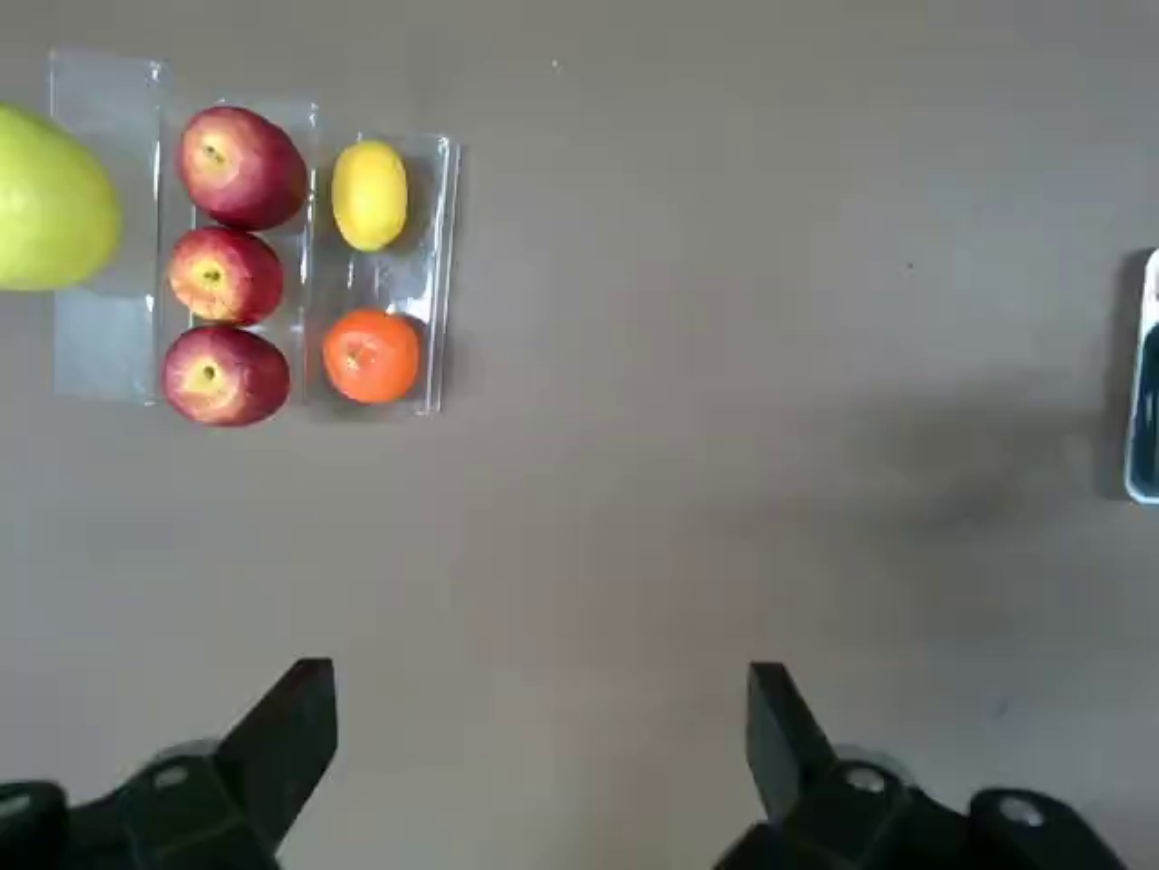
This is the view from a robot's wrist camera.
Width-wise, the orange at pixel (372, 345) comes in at 7.3 cm.
